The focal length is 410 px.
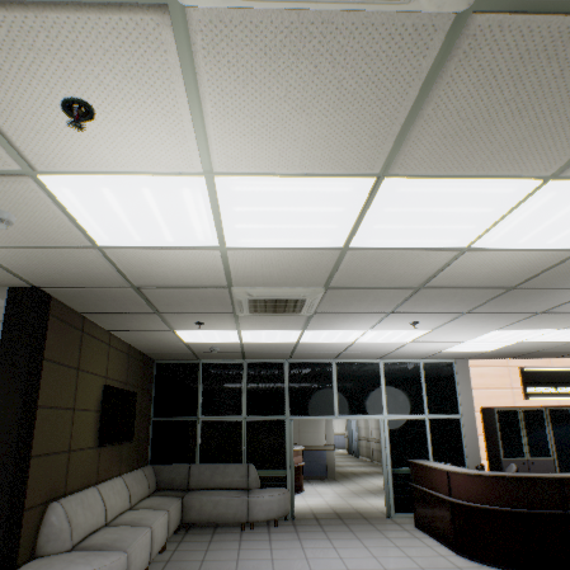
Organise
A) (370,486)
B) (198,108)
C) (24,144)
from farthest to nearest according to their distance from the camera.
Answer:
(370,486) → (24,144) → (198,108)

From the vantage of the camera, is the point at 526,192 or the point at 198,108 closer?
the point at 198,108

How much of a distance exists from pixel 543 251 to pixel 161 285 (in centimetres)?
350

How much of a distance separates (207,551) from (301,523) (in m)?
2.35

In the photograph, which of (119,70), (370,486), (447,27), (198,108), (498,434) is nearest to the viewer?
(447,27)

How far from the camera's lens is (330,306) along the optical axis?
500cm

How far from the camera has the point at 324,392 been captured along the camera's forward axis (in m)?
8.87

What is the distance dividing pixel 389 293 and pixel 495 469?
6130 mm

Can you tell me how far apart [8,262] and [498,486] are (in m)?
6.43

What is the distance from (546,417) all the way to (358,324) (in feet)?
18.1

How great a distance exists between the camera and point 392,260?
366cm

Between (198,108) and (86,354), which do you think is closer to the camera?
(198,108)

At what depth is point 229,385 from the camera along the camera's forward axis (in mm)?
8774

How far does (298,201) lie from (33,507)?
4033 mm

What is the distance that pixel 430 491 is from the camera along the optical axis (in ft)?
21.7

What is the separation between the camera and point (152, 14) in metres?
1.48

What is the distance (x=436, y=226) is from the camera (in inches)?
120

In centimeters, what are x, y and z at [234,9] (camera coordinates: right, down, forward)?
(-18, -94, 148)

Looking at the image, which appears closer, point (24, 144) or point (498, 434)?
point (24, 144)

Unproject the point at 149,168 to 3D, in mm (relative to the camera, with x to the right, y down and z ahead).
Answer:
(-760, -638, 2293)

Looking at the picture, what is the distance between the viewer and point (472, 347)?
25.8 feet

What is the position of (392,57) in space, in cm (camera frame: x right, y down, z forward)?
(42, -88, 169)

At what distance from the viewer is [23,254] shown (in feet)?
10.9
